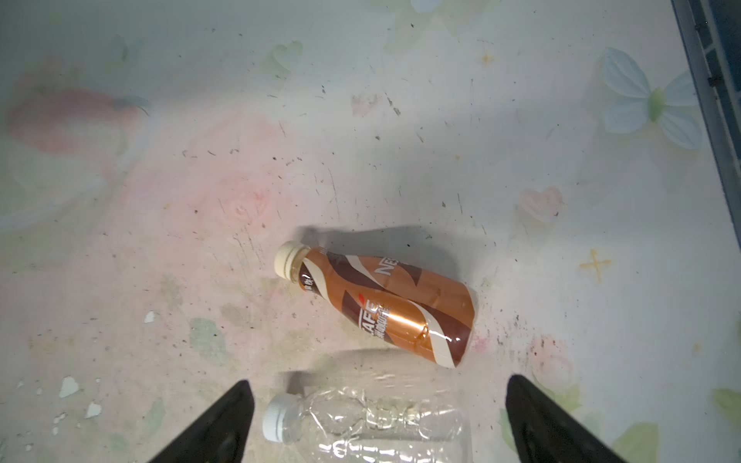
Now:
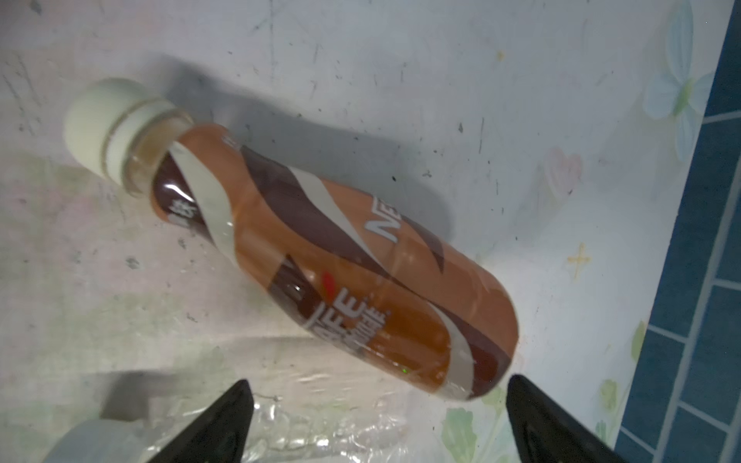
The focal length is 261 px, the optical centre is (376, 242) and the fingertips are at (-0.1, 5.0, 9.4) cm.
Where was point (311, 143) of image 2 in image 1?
[360, 241]
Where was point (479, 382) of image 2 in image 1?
[451, 343]
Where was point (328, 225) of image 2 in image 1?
[359, 275]
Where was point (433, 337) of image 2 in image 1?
[414, 317]
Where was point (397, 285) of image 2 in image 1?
[391, 294]
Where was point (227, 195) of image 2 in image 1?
[322, 273]
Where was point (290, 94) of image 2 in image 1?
[347, 222]
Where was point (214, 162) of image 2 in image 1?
[317, 261]
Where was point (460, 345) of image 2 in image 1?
[431, 320]
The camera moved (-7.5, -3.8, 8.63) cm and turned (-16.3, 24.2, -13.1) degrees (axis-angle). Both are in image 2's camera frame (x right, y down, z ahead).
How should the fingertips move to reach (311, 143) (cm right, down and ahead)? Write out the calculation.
Match in image 1: (360, 241)
Lens distortion: small
Without the rotation = (360, 241) rotated by (16.3, -24.2, 13.1) degrees = (246, 140)
Parallax in x = 246 − 311 = -65 px
Pixels from centre = 246 − 376 = -130 px
Depth = (focal length × move right − pixels from centre × move ahead) ÷ parallax = (261 × (-7.5) − (-130) × 8.63) ÷ (-65) = (-1957.5 − (-1121.9)) ÷ (-65) = -835.6 ÷ (-65) = 12.9 cm
Right of the camera ≈ -3.2 cm
Down from the camera ≈ -4.6 cm
From the fingertips = (right, down, depth) − fingertips = (-3.2, -4.6, 12.9) − (-0.1, 5.0, 9.4) = (-3.1, -9.6, 3.5) cm
Would closing now pinch that exact spot? no
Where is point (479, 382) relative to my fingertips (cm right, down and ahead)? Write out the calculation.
Match in image 1: (451, 343)
Lens distortion: small
Without the rotation = (451, 343) rotated by (16.3, -24.2, 13.1) degrees = (323, 264)
Parallax in x = 323 − 479 = -156 px
Pixels from centre = 323 − 376 = -53 px
Depth = (focal length × move right − pixels from centre × move ahead) ÷ parallax = (261 × (-7.5) − (-53) × 8.63) ÷ (-156) = (-1957.5 − (-457.39)) ÷ (-156) = -1500.11 ÷ (-156) = 9.6 cm
Right of the camera ≈ 3.8 cm
Down from the camera ≈ 4.8 cm
From the fingertips = (right, down, depth) − fingertips = (3.8, 4.8, 9.6) − (-0.1, 5.0, 9.4) = (3.9, -0.2, 0.2) cm
Would closing now pinch that exact spot? maybe
